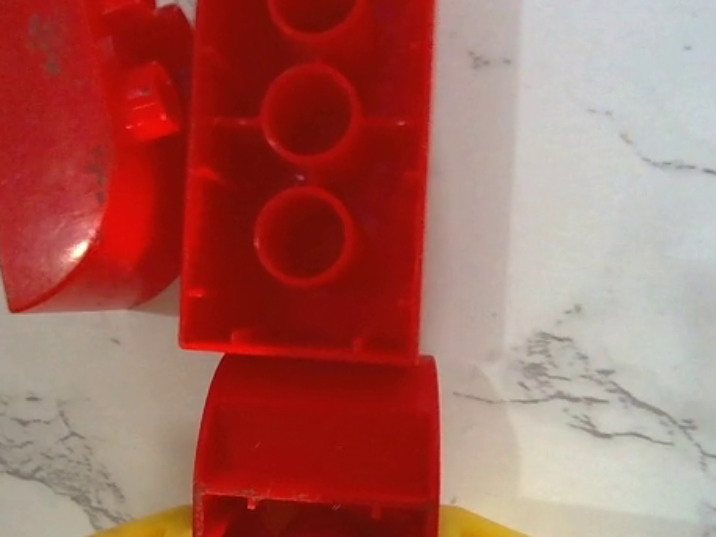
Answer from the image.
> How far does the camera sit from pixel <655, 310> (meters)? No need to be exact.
0.10 meters
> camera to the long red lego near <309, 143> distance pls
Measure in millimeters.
88 millimeters
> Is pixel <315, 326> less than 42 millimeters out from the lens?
no
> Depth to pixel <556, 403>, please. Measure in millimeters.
97 millimeters
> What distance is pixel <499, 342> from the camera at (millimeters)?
98 millimeters
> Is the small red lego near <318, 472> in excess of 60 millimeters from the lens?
yes
